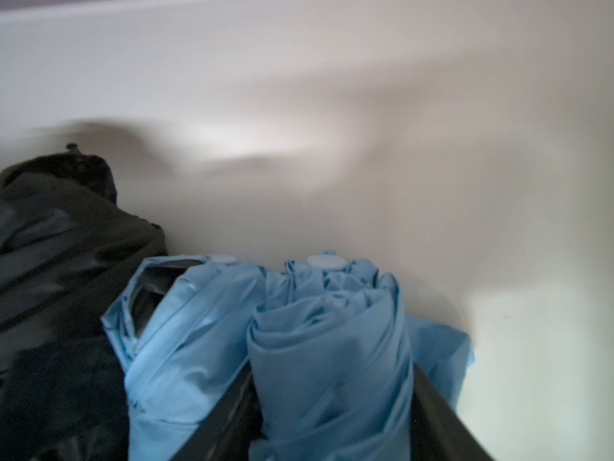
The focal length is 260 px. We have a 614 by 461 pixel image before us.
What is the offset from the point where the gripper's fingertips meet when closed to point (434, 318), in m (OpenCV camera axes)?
(0.055, -0.009, 0.029)

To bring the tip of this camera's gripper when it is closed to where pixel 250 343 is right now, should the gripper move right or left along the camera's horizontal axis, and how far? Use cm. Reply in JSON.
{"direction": "left", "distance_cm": 2.5}

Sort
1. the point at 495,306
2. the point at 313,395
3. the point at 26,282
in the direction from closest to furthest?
the point at 313,395
the point at 26,282
the point at 495,306

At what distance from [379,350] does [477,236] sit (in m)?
0.083

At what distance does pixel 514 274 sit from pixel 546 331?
3.0 centimetres

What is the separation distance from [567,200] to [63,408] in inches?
8.31

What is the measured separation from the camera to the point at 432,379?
10.7cm

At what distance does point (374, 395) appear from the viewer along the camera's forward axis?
68 millimetres

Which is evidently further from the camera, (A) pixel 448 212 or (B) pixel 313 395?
(A) pixel 448 212

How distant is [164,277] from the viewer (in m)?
0.099

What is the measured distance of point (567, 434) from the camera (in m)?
0.115

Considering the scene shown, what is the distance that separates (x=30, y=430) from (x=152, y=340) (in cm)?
4.5

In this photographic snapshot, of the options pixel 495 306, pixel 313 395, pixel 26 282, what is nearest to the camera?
pixel 313 395

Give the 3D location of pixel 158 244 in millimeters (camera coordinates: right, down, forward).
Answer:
(-62, 5, 115)

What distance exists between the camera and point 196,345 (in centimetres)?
8.7

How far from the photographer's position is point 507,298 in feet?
0.384

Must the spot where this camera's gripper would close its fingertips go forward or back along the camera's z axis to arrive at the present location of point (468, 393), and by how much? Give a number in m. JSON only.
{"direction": "forward", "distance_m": 0.028}

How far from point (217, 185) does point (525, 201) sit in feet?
0.480

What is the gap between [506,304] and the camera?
0.385ft

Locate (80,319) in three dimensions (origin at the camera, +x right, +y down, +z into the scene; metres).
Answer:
(-0.076, 0.028, 0.095)

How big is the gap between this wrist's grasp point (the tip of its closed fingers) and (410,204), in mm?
78

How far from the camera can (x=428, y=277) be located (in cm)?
12.3

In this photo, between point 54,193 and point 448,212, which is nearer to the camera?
point 54,193

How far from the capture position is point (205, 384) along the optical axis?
8.5cm

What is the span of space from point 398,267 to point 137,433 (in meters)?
0.116

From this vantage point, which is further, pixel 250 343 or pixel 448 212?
pixel 448 212

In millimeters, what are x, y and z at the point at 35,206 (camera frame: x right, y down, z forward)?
(-91, -8, 95)
